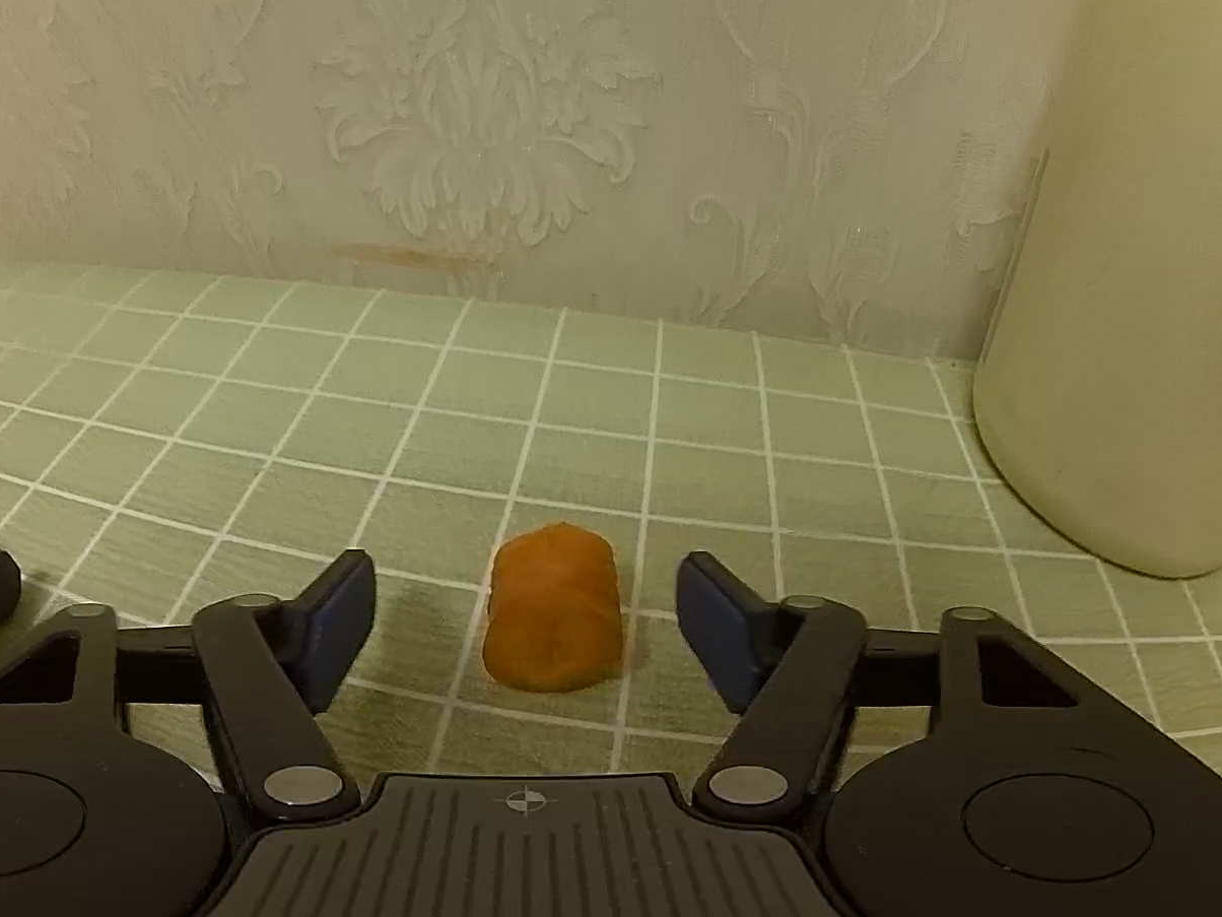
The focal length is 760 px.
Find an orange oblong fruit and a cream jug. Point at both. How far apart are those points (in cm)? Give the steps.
Orange oblong fruit: at (553, 623), depth ≈ 15.5 cm
Cream jug: at (1157, 191), depth ≈ 14.5 cm
Offset in the image plane ≈ 19.1 cm
Depth offset = 15.5 - 14.5 = 1.0 cm
Total distance = √(offset in the image plane² + depth offset²) = √(19.1² + 1.0²) = 19.1 cm
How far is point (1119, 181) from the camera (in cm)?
15.8
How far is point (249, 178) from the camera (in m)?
0.32
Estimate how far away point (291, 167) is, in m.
0.32
